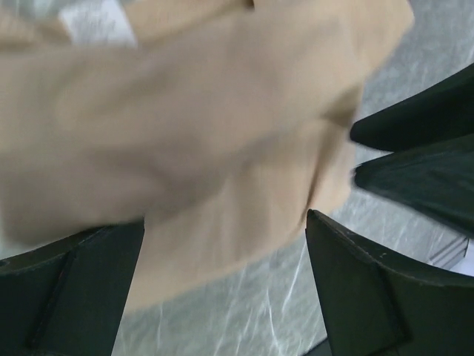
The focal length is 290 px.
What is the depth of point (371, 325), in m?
0.077
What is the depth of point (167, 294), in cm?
19.3
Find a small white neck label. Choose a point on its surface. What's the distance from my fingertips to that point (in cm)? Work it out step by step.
Where the fingertips would meet: pixel (224, 214), depth ≈ 14.9 cm
Small white neck label: pixel (96, 21), depth ≈ 15.5 cm
Ahead = object depth - fingertip depth = 15.5 - 14.9 = 0.6 cm
Right of the fingertips ≈ -6.9 cm
Down from the fingertips ≈ -10.3 cm
Total distance = √(ahead² + right² + down²) = √(0.6² + (-6.9)² + (-10.3)²) = 12.4 cm
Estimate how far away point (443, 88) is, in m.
0.152
